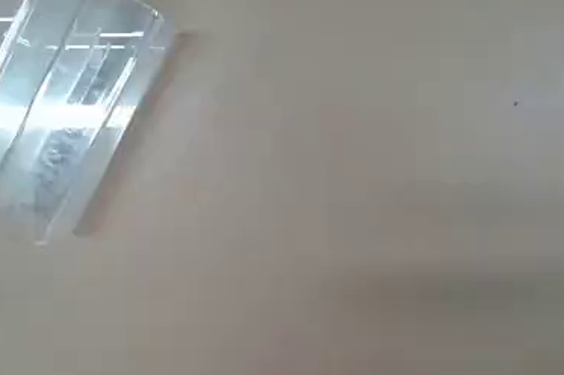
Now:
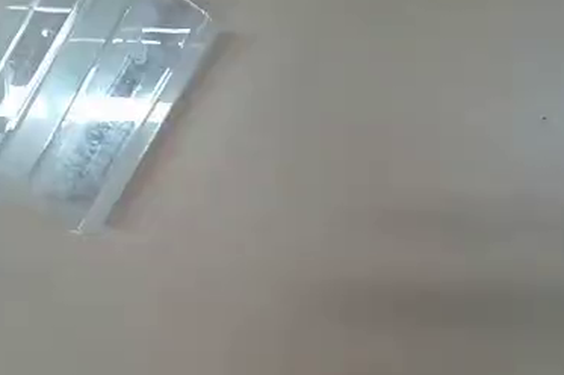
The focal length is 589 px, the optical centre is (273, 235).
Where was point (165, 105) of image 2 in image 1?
[126, 109]
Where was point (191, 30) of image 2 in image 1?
[145, 33]
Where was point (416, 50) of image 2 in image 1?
[376, 41]
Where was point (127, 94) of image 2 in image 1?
[86, 100]
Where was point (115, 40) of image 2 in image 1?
[68, 46]
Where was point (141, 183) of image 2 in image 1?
[104, 190]
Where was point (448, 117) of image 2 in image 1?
[412, 107]
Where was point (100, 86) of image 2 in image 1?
[57, 94]
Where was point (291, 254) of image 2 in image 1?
[260, 255]
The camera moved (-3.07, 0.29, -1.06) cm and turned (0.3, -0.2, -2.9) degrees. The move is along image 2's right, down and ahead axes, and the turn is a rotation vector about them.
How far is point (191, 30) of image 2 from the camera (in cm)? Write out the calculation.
Same point in image 1: (145, 33)
Lens distortion: small
With the camera's turn undone = (145, 33) rotated by (-0.3, 0.2, 2.9) degrees = (158, 30)
Parallax in x = 158 − 191 = -33 px
Pixels from centre = 158 − 273 = -115 px
Depth = (focal length × move right − pixels from centre × move ahead) / parallax = (589 × (-3.07) − (-115) × (-1.06)) / (-33) = (-1808.23 − 121.9) / (-33) = -1930.13 / (-33) = 58.5 cm
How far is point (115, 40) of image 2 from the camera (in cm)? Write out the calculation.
Same point in image 1: (68, 46)
Lens distortion: small
With the camera's turn undone = (68, 46) rotated by (-0.3, 0.2, 2.9) degrees = (80, 40)
Parallax in x = 80 − 115 = -35 px
Pixels from centre = 80 − 273 = -193 px
Depth = (focal length × move right − pixels from centre × move ahead) / parallax = (589 × (-3.07) − (-193) × (-1.06)) / (-35) = (-1808.23 − 204.58) / (-35) = -2012.81 / (-35) = 57.5 cm
